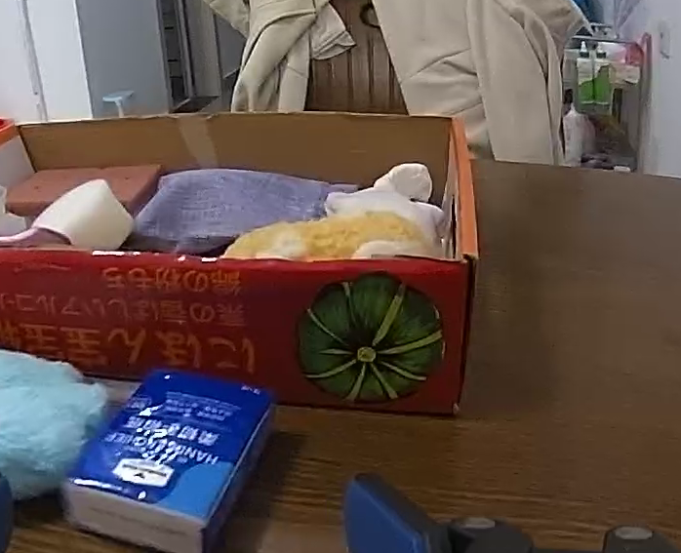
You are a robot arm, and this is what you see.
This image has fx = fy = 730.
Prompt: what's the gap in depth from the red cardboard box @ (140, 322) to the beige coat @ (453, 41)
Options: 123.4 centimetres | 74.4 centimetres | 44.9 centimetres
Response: 74.4 centimetres

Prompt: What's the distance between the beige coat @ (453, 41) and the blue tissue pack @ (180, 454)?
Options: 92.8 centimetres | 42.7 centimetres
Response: 92.8 centimetres

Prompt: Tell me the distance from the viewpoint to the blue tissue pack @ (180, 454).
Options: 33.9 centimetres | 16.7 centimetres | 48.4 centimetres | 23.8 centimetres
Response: 23.8 centimetres

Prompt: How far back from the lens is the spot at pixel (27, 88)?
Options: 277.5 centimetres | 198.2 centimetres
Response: 277.5 centimetres

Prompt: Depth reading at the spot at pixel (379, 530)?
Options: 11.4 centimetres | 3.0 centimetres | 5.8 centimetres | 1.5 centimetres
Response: 11.4 centimetres

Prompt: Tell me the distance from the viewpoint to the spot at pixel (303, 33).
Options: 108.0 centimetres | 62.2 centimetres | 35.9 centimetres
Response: 108.0 centimetres

